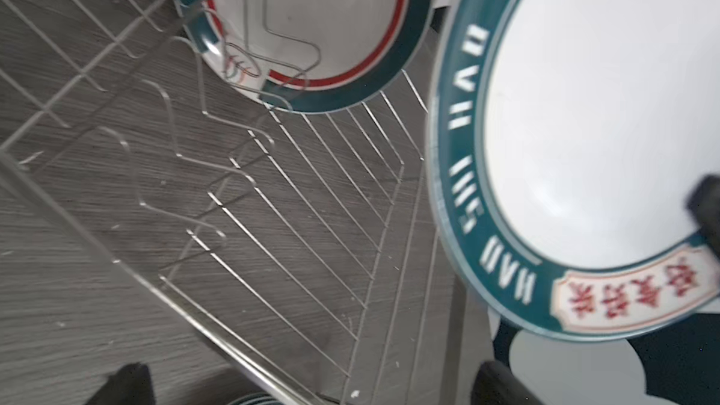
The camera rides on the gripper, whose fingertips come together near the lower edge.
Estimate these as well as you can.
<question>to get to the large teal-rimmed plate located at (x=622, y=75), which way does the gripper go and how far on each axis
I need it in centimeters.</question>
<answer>Right by 12.0cm, up by 4.5cm, forward by 8.6cm.</answer>
